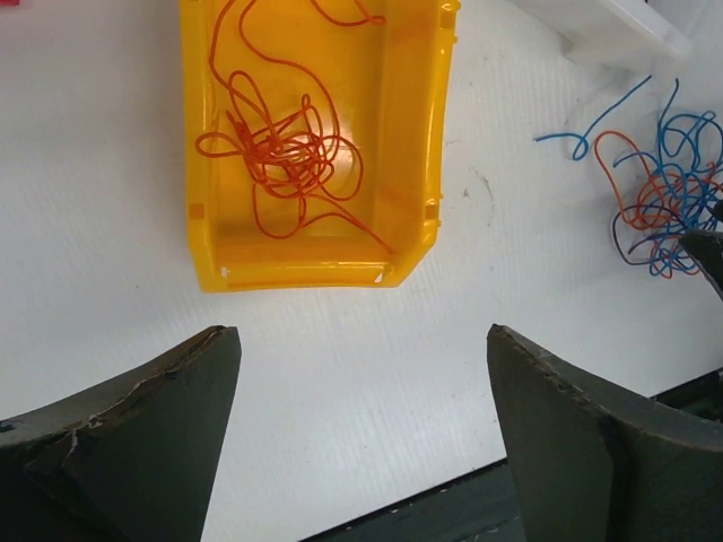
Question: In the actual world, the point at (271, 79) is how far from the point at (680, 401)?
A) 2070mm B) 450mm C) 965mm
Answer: B

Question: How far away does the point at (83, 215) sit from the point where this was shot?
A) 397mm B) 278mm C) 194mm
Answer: B

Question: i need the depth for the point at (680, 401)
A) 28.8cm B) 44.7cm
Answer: B

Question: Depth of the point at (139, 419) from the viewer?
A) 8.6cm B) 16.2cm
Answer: A

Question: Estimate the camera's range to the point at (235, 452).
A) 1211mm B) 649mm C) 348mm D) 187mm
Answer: C

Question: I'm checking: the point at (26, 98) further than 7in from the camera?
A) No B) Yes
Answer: B

